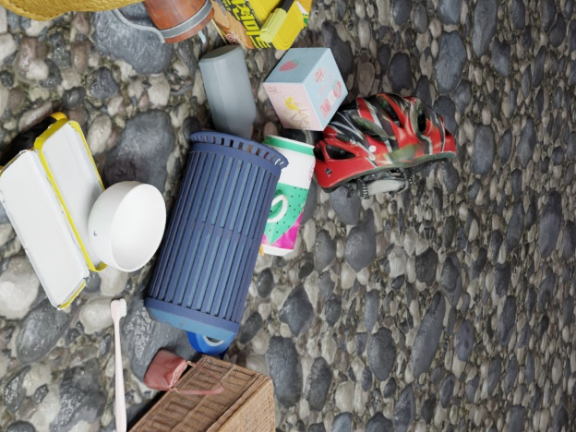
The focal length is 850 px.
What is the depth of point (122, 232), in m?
0.981
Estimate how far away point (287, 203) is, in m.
1.200
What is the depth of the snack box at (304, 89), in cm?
132.4
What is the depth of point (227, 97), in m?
1.191
